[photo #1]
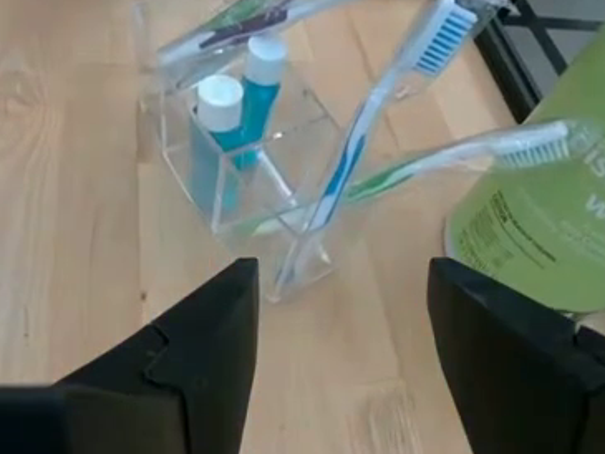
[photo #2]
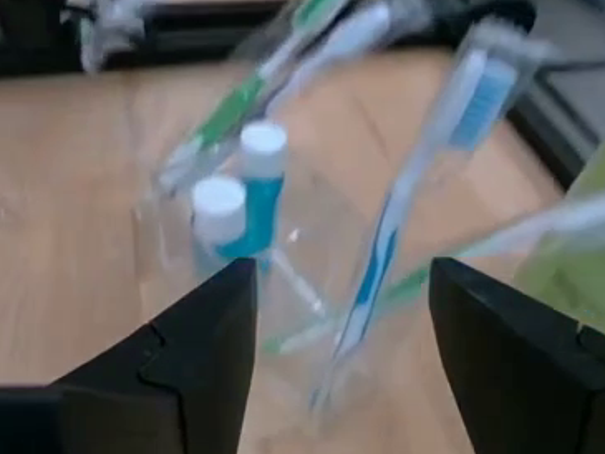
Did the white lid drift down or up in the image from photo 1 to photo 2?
down
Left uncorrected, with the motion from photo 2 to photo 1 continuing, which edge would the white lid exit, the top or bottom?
top
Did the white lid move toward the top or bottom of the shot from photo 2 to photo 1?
top
